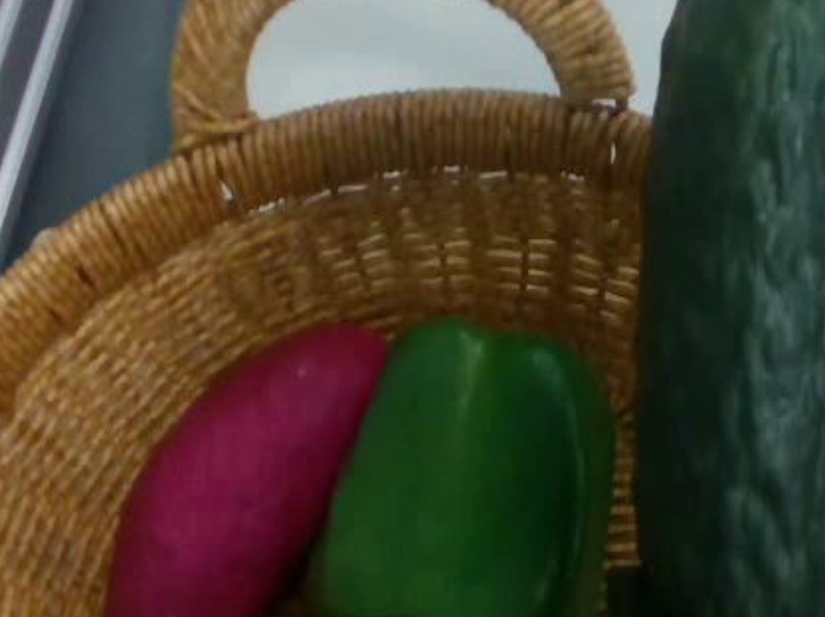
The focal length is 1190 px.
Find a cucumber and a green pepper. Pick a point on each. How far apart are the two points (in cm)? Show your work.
Cucumber: pixel (756, 175), depth ≈ 15.3 cm
Green pepper: pixel (461, 544), depth ≈ 24.6 cm
Offset across the image ≈ 7.2 cm
Depth offset = 24.6 − 15.3 = 9.3 cm
Total distance = √(offset across the image² + depth offset²) = √(7.2² + 9.3²) = 11.8 cm
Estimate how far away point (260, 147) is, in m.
0.284
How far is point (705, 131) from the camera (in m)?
0.157
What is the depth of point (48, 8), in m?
0.445
